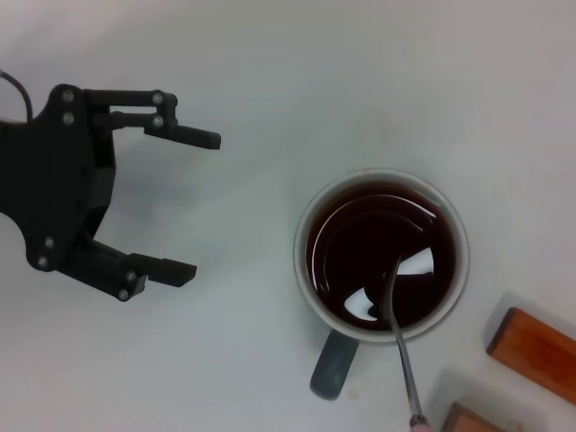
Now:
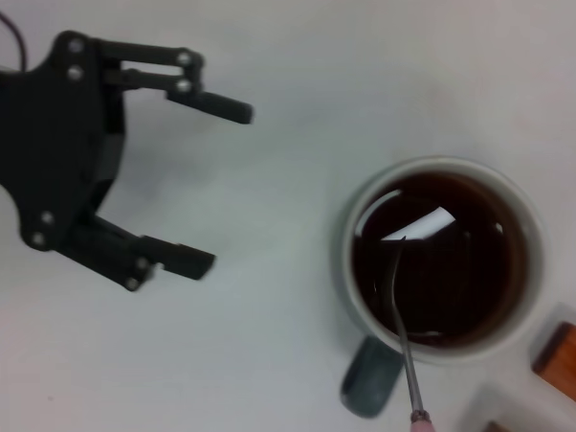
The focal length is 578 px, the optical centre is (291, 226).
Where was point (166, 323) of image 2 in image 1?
[163, 333]
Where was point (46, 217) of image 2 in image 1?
[48, 242]
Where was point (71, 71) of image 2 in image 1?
[64, 117]
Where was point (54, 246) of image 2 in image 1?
[55, 267]
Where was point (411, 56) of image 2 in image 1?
[362, 85]
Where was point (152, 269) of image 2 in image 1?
[140, 281]
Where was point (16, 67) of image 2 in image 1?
[24, 119]
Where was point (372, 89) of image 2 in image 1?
[330, 115]
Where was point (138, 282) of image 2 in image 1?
[128, 293]
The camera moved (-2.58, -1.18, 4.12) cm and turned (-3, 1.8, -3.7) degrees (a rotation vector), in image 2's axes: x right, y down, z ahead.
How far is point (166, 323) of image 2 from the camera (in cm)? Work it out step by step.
Match in image 1: (163, 333)
Lens distortion: small
With the camera's turn undone = (163, 333) rotated by (3, -1.8, 3.7) degrees = (139, 294)
Disparity in y = 294 - 323 = -29 px
Pixels from centre = 294 - 226 = 68 px
Depth = (focal length * move down - pixels from centre * move ahead) / disparity = (578 * (-1.18) - 68 * 4.12) / (-29) = (-682.04 - 280.16) / (-29) = -962.2 / (-29) = 33.2 cm
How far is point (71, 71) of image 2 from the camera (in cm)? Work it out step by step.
Match in image 1: (64, 117)
Lens distortion: small
With the camera's turn undone = (64, 117) rotated by (3, -1.8, 3.7) degrees = (49, 68)
Disparity in x = 49 - 71 = -22 px
Pixels from centre = 49 - 291 = -242 px
Depth = (focal length * move right - pixels from centre * move ahead) / disparity = (578 * (-2.58) - (-242) * 4.12) / (-22) = (-1491.24 - (-997.04)) / (-22) = -494.2 / (-22) = 22.5 cm
